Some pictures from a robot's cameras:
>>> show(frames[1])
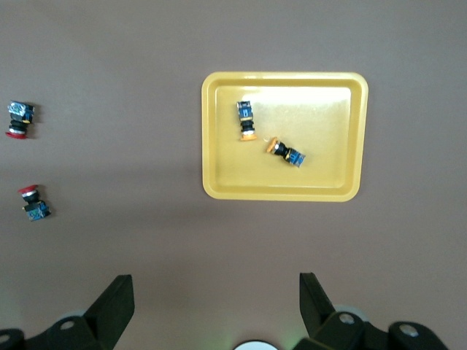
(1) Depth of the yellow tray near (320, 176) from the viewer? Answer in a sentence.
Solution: The z-distance from the camera to the yellow tray near (320, 176) is 622 millimetres.
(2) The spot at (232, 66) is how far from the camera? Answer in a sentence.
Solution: From where the picture was taken, the spot at (232, 66) is about 588 millimetres away.
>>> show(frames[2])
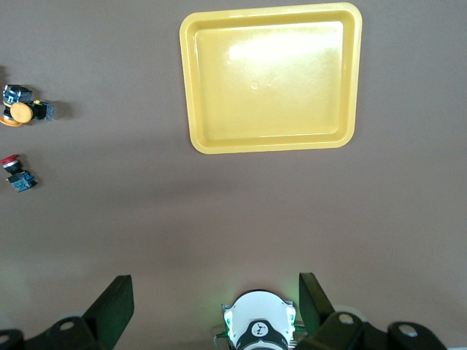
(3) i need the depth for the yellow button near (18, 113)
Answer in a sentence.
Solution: The camera is separated from the yellow button near (18, 113) by 527 millimetres.
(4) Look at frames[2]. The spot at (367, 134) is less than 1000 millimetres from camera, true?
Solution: yep
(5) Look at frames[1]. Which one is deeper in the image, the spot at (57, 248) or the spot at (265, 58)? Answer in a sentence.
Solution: Of the two, the spot at (265, 58) and the spot at (57, 248), the farther is the spot at (57, 248).
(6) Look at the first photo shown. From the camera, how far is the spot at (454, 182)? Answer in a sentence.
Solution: Along the camera's viewing axis, the spot at (454, 182) is 604 millimetres out.
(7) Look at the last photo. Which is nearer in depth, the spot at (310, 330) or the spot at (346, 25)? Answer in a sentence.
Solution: Of the spot at (310, 330) and the spot at (346, 25), the camera is closer to the spot at (310, 330).
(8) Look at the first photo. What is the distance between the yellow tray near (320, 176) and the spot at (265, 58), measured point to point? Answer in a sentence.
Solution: As the crow flies, the yellow tray near (320, 176) to the spot at (265, 58) is 277 millimetres.
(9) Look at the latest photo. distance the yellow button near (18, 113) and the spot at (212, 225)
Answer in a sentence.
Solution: The distance separating the yellow button near (18, 113) and the spot at (212, 225) is roughly 448 millimetres.
